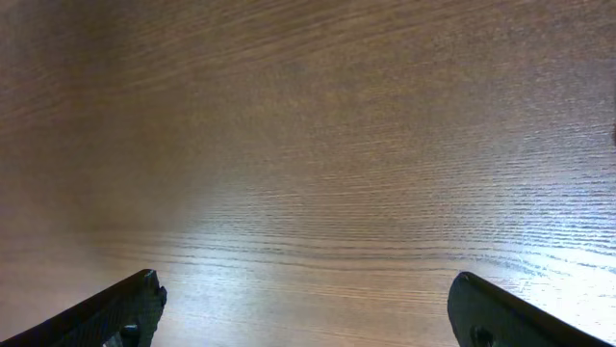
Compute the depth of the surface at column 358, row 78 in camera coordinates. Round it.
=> It's about 0.20 metres away.
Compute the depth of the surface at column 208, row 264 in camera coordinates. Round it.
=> It's about 0.31 metres away.
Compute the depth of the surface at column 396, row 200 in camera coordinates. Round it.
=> It's about 0.22 metres away.
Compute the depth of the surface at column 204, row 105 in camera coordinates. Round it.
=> It's about 0.25 metres away.
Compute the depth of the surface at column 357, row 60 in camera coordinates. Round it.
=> It's about 0.20 metres away.
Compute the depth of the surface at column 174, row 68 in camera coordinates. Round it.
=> It's about 0.25 metres away.
